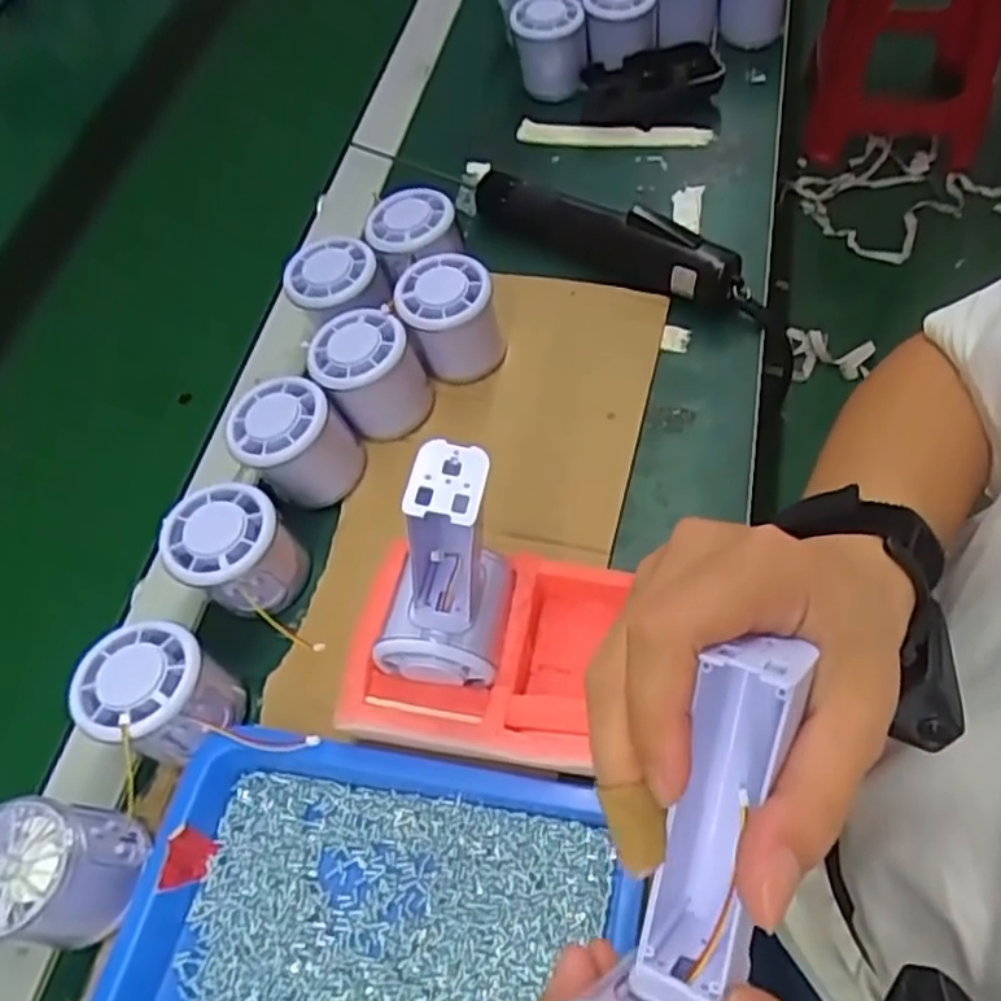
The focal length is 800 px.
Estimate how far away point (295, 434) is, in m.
0.426
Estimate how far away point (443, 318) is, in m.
0.458
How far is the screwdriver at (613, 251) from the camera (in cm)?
53.6
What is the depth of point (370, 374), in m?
0.442
